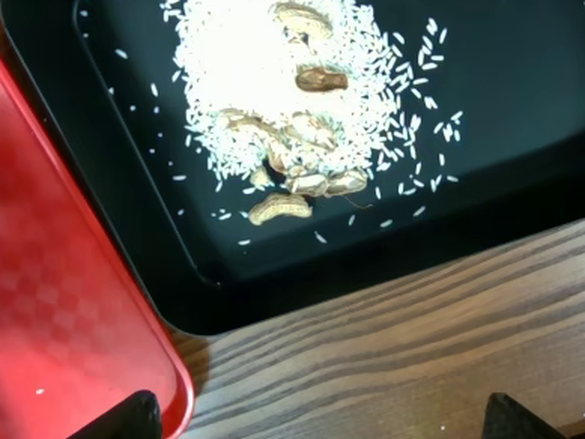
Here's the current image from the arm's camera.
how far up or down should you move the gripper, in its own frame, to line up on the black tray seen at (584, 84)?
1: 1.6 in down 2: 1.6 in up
2
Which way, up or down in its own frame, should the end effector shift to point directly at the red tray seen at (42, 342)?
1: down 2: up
1
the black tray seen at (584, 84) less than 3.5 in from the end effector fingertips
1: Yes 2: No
2
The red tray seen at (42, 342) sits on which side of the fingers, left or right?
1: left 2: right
1
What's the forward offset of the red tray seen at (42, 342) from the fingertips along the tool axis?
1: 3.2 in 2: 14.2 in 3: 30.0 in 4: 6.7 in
4
